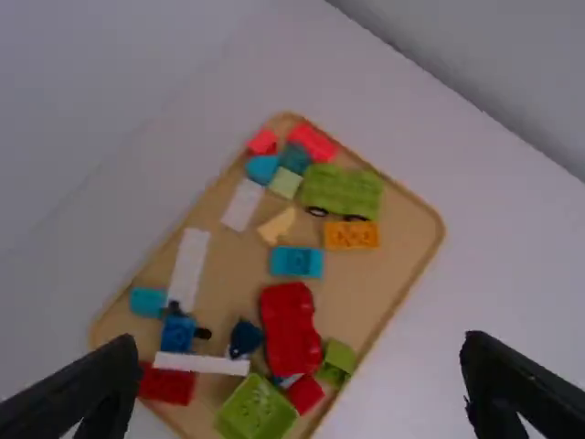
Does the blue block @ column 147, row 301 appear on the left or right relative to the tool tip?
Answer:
left
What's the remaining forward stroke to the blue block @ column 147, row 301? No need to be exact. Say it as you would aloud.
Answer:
twenty-four centimetres
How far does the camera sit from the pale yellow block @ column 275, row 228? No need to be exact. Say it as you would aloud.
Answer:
forty-one centimetres
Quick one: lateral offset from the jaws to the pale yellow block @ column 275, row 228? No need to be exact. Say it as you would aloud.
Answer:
three centimetres to the left
